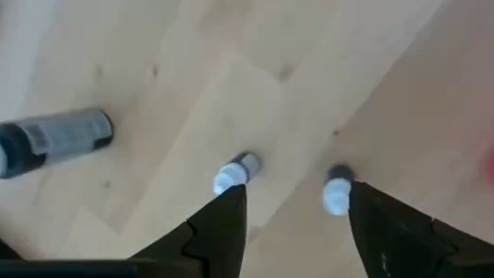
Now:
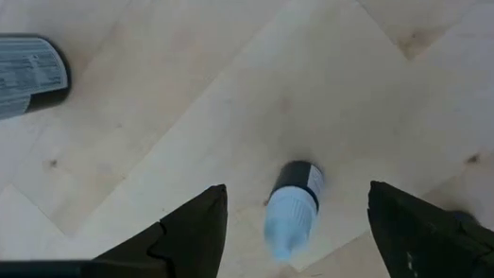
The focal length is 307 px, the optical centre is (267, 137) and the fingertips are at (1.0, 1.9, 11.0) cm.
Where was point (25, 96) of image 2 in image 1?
[90, 142]
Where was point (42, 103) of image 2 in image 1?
[99, 145]
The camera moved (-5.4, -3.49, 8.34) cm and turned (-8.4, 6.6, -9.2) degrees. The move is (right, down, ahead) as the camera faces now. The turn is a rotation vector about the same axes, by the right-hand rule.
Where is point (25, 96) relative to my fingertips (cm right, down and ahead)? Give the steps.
In image 1: (90, 142)
Lens distortion: small
Corrected for the turn = (90, 142) rotated by (8.4, -6.6, 9.2) degrees = (41, 61)
Shift in y = 61 - 96 = -35 px
Pixels from centre = 61 - 137 = -76 px
Depth = (focal length * move down - pixels from centre * move ahead) / shift = (307 * (-3.49) - (-76) * 8.34) / (-35) = (-1071.43 - (-633.84)) / (-35) = -437.59 / (-35) = 12.5 cm
Right of the camera = (x - centre x) * depth / focal length = (25 - 267) * 12.5 / 307 = -9.9 cm
Down from the camera = (y - centre y) * depth / focal length = (96 - 137) * 12.5 / 307 = -1.7 cm
Offset = (right, down, depth) - fingertips = (-9.9, -1.7, 12.5) - (1.0, 1.9, 11.0) = (-10.9, -3.6, 1.5) cm
Between the fingers? no
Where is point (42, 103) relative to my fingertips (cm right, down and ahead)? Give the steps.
In image 1: (99, 145)
Lens distortion: small
Corrected for the turn = (99, 145) rotated by (8.4, -6.6, 9.2) degrees = (52, 66)
Shift in y = 66 - 103 = -37 px
Pixels from centre = 66 - 137 = -71 px
Depth = (focal length * move down - pixels from centre * move ahead) / shift = (307 * (-3.49) - (-71) * 8.34) / (-37) = (-1071.43 - (-592.14)) / (-37) = -479.29 / (-37) = 13.0 cm
Right of the camera = (x - centre x) * depth / focal length = (42 - 267) * 13.0 / 307 = -9.5 cm
Down from the camera = (y - centre y) * depth / focal length = (103 - 137) * 13.0 / 307 = -1.4 cm
Offset = (right, down, depth) - fingertips = (-9.5, -1.4, 13.0) - (1.0, 1.9, 11.0) = (-10.5, -3.3, 2.0) cm
Between the fingers? no
